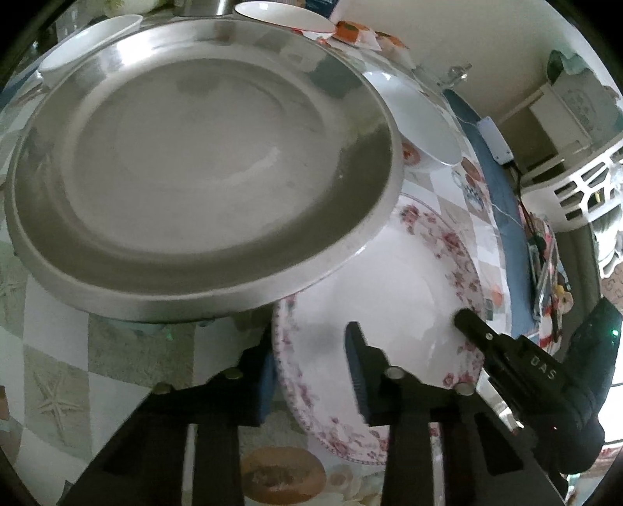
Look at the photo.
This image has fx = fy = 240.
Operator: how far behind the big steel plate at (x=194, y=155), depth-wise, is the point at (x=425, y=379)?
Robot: 4.6 cm
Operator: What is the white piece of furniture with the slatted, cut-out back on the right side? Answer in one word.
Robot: Chair
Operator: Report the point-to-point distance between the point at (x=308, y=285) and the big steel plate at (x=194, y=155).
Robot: 9.6 cm
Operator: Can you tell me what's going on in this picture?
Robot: A wide-angle view from above shows black gripper jaws over a table with a large metal basin, a floral plate and some white dishes, with a white chair off to the side.
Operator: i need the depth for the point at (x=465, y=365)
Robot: 15.6 cm
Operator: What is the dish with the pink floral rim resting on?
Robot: It is resting on a table covered with a checked, seashell-patterned tablecloth.
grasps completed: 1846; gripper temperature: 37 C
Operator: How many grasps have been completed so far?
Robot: So far, 1846 grasps have been completed.
